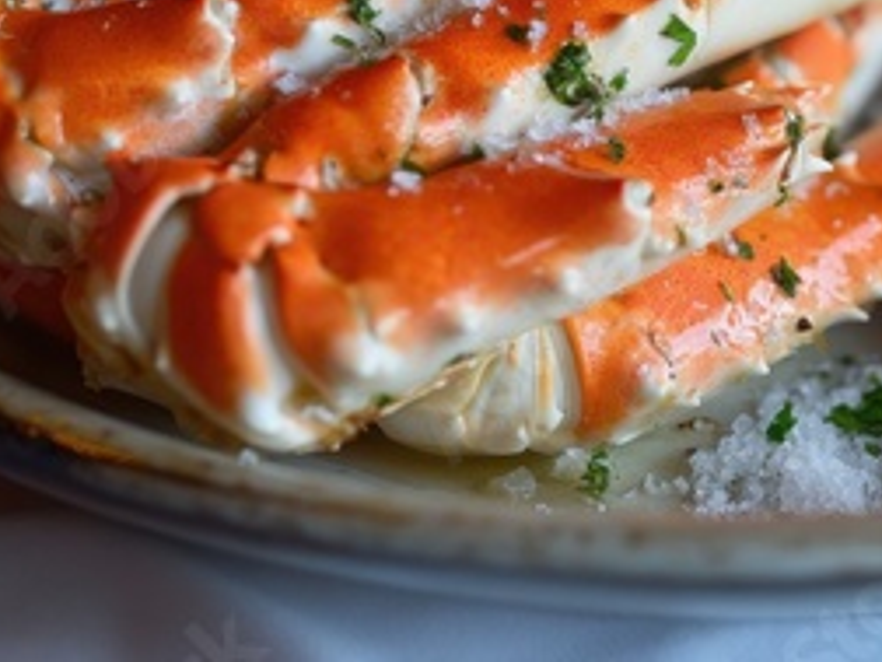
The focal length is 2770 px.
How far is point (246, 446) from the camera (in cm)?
42.7
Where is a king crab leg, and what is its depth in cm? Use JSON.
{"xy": [785, 257], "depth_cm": 48.7}
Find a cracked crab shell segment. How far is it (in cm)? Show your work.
Pixel: (404, 260)
Edges: (82, 345), (810, 148)
Span in pixels = sqrt((810 - 82)**2 + (345 - 148)**2) = 754 px
Real span ~ 11.4 cm
Distance = focal length * real span / span in pixels = 2770 * 11.4 / 754 = 41.9 cm
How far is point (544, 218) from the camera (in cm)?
42.3
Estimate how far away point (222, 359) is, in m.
0.410
